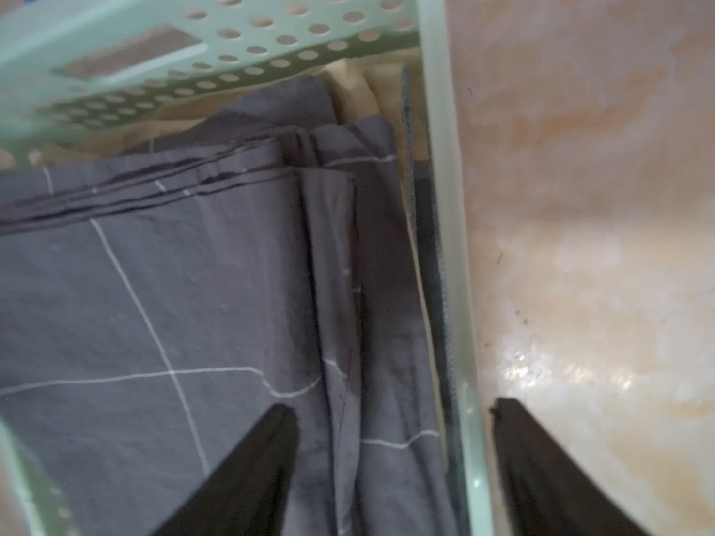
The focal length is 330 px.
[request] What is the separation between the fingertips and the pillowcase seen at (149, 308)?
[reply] roughly 0.105 m
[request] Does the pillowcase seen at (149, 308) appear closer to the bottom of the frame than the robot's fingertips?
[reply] no
